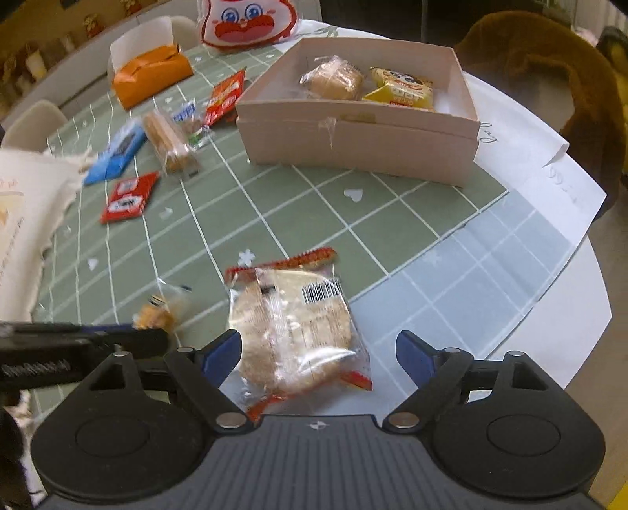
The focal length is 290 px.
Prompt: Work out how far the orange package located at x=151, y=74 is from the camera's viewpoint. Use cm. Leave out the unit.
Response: 39.0

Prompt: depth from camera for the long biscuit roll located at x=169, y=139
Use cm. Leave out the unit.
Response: 26.4

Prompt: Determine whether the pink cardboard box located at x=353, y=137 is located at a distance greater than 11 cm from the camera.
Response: yes

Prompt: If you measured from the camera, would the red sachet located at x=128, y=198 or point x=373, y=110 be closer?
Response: point x=373, y=110

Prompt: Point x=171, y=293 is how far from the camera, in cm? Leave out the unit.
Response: 20.5

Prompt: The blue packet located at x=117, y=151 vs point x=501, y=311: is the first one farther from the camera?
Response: yes

